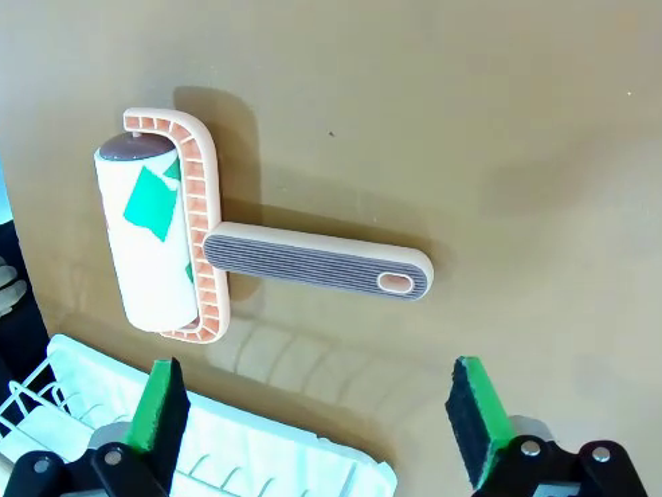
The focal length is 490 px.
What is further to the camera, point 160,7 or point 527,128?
point 160,7

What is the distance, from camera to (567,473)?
0.087m

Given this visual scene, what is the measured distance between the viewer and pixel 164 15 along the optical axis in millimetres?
210

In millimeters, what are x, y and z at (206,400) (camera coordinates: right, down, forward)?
(-89, 109, 328)

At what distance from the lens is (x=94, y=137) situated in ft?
0.864

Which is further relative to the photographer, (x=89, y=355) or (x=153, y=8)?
(x=89, y=355)

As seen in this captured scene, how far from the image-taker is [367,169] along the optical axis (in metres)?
0.216

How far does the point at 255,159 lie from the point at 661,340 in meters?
0.226

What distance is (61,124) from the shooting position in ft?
0.882

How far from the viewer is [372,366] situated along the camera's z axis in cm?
27.6

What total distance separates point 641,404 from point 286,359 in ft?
0.708

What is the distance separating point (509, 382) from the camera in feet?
0.815

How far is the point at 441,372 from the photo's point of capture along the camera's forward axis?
26.1 cm

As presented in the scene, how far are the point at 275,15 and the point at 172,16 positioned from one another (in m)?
0.056

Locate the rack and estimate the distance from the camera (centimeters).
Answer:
(245, 469), 34.4 centimeters

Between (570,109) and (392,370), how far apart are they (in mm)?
171

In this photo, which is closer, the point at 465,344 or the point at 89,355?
the point at 465,344

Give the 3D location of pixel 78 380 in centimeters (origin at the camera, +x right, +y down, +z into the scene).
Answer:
(-21.7, 11.5, 36.8)
